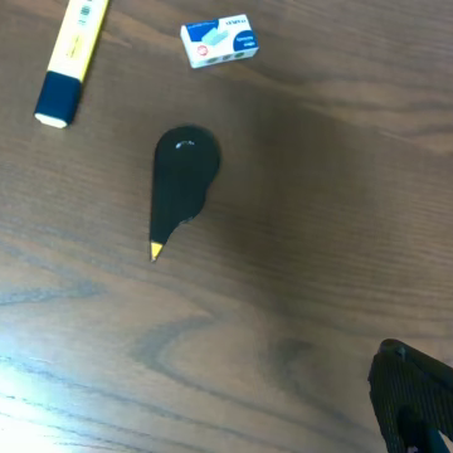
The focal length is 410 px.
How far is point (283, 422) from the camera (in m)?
0.292
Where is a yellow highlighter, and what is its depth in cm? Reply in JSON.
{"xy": [76, 43], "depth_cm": 28.5}
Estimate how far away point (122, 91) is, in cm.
30.3
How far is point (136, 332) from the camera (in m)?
0.281
